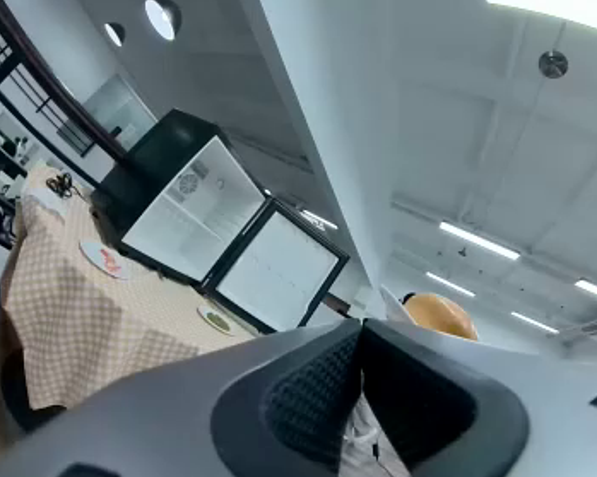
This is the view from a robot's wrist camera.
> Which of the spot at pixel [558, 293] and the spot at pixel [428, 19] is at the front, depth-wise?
spot at pixel [428, 19]
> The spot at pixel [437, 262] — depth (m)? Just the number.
5.51
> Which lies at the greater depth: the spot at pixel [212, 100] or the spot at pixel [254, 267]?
spot at pixel [212, 100]
